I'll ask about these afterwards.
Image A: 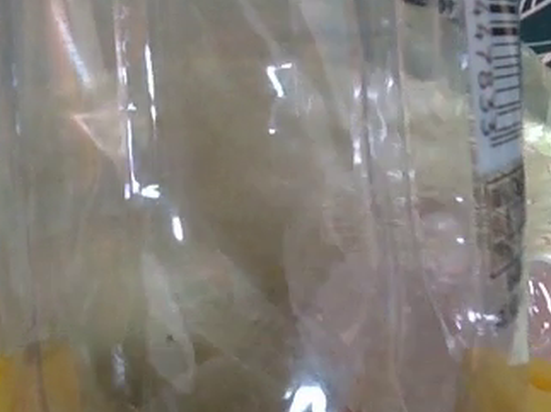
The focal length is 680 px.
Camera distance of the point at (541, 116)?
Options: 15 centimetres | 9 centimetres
15 centimetres
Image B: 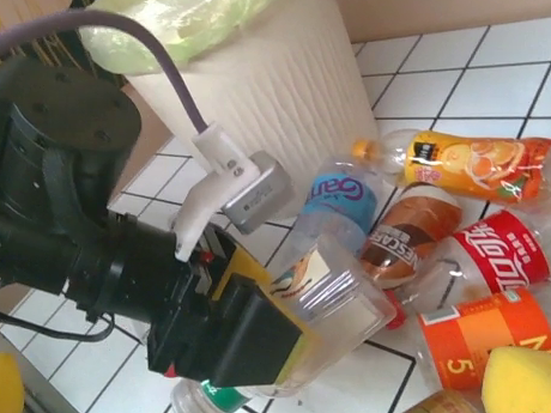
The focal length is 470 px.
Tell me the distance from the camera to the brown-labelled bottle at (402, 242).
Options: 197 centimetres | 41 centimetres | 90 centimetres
41 centimetres
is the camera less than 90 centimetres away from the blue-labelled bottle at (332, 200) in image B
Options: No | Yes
Yes
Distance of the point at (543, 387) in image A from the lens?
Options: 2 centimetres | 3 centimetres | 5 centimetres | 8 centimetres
8 centimetres
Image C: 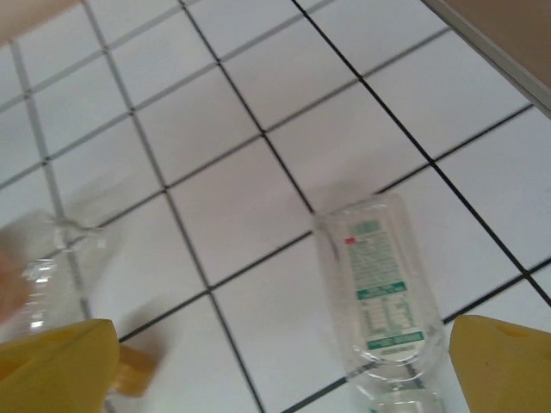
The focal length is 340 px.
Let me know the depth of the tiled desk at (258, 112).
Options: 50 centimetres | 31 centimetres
31 centimetres
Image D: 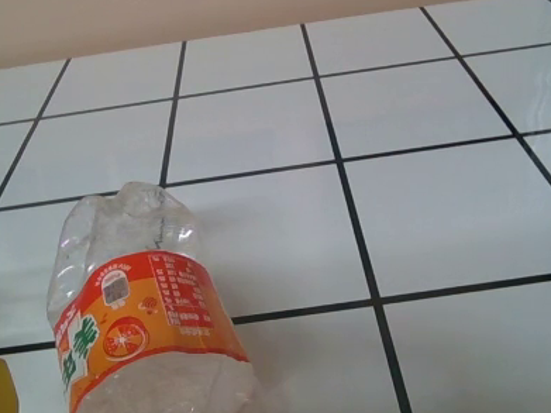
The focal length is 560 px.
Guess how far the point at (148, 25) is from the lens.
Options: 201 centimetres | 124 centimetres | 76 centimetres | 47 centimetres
47 centimetres
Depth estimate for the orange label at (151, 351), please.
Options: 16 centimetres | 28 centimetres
16 centimetres
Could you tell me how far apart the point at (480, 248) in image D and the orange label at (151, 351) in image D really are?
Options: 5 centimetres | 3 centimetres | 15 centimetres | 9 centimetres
15 centimetres
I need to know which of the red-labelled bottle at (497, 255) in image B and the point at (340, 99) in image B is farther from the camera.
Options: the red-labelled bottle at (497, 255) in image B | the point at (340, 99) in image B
the point at (340, 99) in image B
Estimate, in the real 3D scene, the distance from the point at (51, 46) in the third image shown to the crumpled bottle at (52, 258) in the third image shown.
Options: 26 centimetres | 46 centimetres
26 centimetres
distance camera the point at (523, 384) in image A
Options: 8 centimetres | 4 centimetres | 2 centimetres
8 centimetres
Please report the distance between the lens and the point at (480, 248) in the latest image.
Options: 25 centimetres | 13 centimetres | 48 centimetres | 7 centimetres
25 centimetres
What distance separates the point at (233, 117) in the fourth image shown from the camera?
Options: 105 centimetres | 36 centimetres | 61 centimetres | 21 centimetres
36 centimetres
